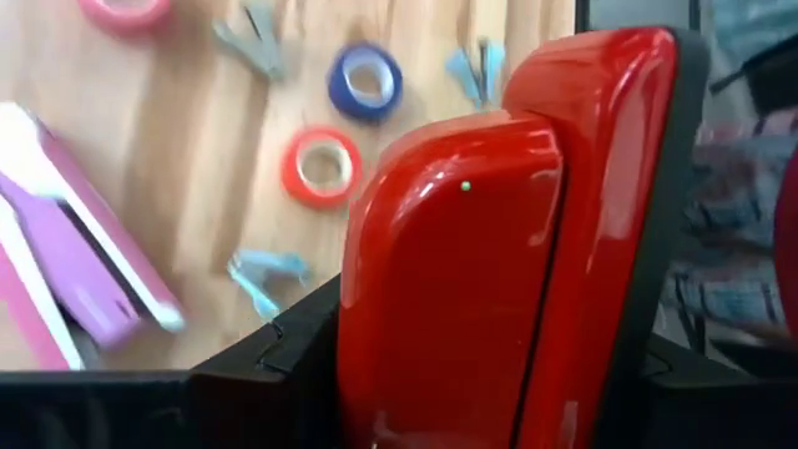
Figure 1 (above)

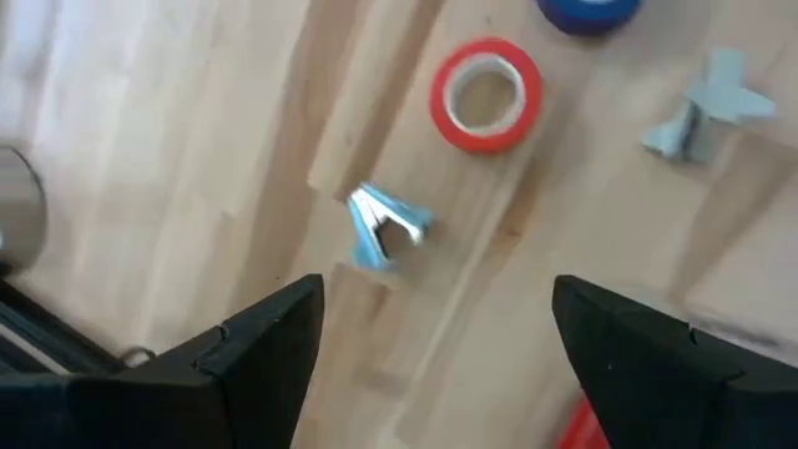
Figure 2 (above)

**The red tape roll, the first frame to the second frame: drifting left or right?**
right

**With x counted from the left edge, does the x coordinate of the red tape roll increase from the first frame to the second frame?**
yes

